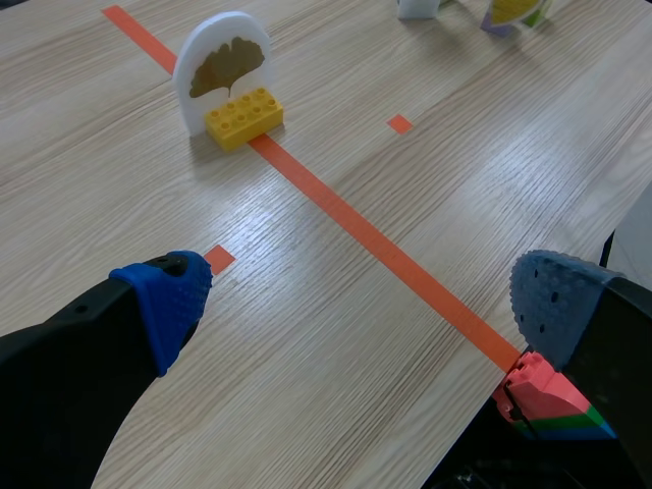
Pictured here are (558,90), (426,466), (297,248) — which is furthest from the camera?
(558,90)

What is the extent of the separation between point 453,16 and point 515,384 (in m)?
0.415

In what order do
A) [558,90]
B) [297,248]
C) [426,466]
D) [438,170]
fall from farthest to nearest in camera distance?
[558,90] → [438,170] → [297,248] → [426,466]

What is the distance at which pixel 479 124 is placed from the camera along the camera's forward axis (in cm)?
38.7

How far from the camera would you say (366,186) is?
34.3 centimetres

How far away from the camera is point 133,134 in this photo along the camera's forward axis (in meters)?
0.350

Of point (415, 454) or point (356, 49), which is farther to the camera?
point (356, 49)

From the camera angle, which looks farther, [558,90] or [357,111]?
[558,90]

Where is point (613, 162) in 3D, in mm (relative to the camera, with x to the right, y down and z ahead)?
(271, -86, 377)

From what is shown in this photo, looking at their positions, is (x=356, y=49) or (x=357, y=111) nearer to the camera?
(x=357, y=111)

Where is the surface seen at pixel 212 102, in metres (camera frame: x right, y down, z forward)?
(-0.098, -0.126, 0.333)

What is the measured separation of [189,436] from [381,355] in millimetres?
134

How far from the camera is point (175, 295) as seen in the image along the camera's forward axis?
0.091 meters

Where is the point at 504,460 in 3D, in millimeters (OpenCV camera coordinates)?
(121, 143, 272)

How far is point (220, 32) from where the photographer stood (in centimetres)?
28.0

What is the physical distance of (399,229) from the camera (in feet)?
1.071

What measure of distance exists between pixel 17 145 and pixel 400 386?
0.368 m

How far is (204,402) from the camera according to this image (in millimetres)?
257

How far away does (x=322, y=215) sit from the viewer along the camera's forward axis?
0.327 metres

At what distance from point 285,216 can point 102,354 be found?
256 mm

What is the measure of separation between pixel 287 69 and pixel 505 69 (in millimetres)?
233

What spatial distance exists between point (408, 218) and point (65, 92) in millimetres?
334

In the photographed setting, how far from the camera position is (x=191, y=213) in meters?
0.319
